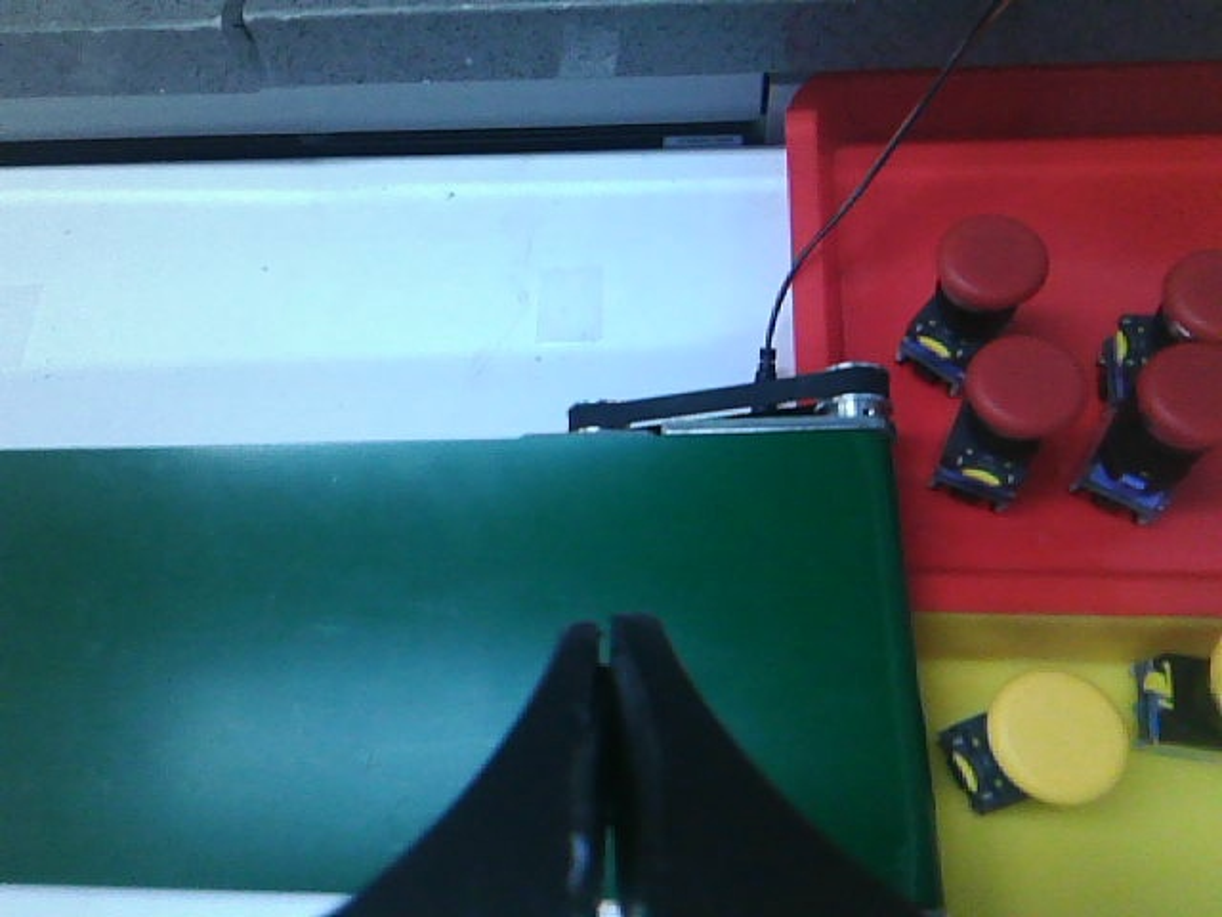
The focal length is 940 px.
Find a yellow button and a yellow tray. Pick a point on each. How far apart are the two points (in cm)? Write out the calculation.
Yellow button: at (1058, 740), depth ≈ 26.6 cm
Yellow tray: at (1138, 851), depth ≈ 32.0 cm
Gap across the image ≈ 7.6 cm
Depth gap = 32.0 − 26.6 = 5.4 cm
Total distance = √(gap across the image² + depth gap²) = √(7.6² + 5.4²) = 9.3 cm
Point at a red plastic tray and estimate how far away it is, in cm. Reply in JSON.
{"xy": [1100, 157], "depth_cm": 43.5}
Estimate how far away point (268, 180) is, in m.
0.48
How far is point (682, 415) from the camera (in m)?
0.34
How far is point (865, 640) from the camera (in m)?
0.29
